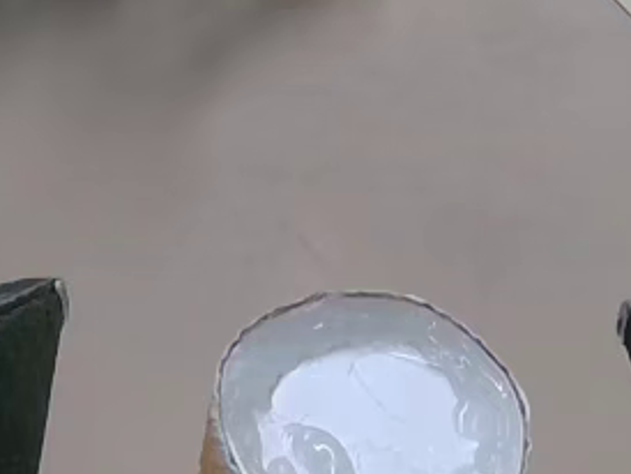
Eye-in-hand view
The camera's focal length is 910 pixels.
What's the depth to the point at (x=84, y=141)? Answer in a sentence.
It's roughly 0.299 m from the lens.
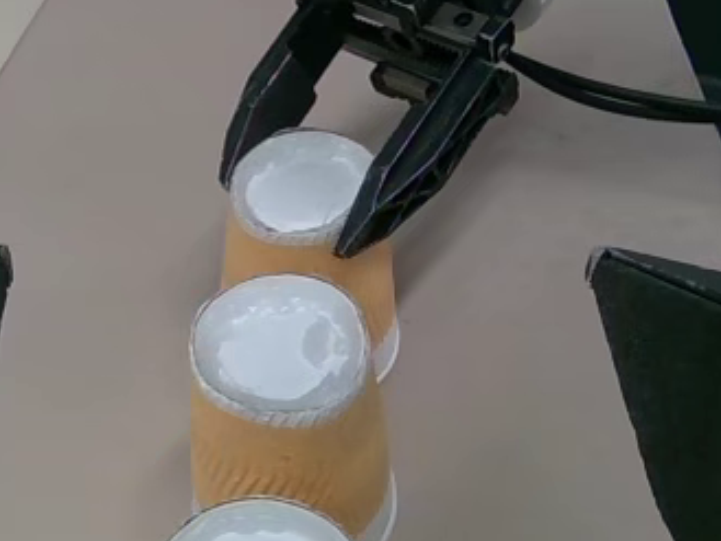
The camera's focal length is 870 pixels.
What's the depth to the point at (x=132, y=222)? Answer in a sentence.
It's roughly 0.402 m from the lens.
